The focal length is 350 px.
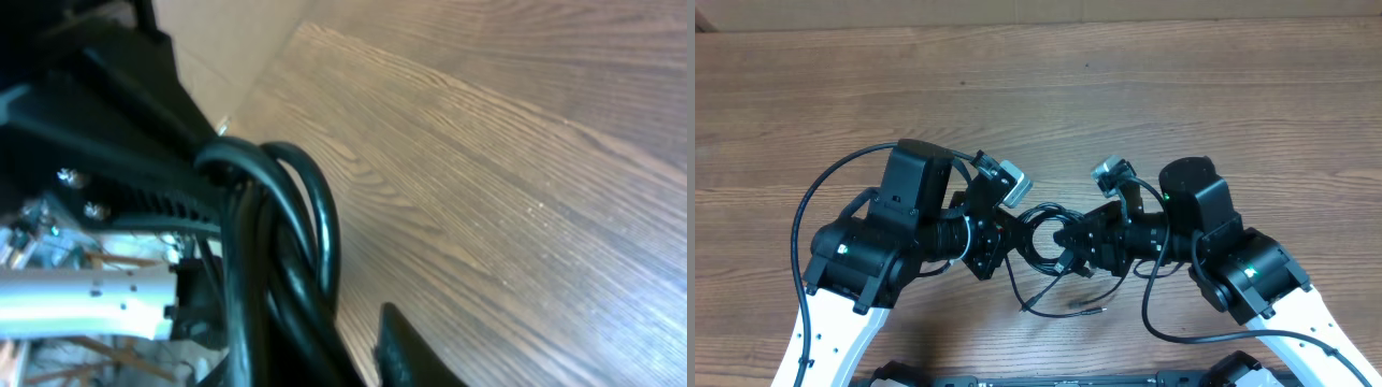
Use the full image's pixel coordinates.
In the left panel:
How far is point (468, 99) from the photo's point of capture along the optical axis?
425mm

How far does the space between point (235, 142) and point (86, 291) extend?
0.310 metres

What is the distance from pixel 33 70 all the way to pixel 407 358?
11.8 centimetres

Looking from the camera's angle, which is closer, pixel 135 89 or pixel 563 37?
pixel 135 89

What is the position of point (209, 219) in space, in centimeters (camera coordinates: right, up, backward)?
(-4.4, -0.9, -11.6)

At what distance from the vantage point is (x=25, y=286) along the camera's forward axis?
0.298 meters

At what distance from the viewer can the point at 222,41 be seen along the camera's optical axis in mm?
778

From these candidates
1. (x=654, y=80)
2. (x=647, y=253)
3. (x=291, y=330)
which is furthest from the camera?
(x=654, y=80)

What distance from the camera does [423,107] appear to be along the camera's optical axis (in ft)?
1.538

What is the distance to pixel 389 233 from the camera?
42.2 cm

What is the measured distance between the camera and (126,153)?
0.320 feet

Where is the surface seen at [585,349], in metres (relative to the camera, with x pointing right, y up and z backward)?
(0.188, -0.120, -0.264)

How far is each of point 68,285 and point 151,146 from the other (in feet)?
0.983

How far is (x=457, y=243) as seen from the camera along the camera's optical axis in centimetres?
36.3

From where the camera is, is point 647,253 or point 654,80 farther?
point 654,80

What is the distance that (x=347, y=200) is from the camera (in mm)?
490

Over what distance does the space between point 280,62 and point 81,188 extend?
0.759 metres
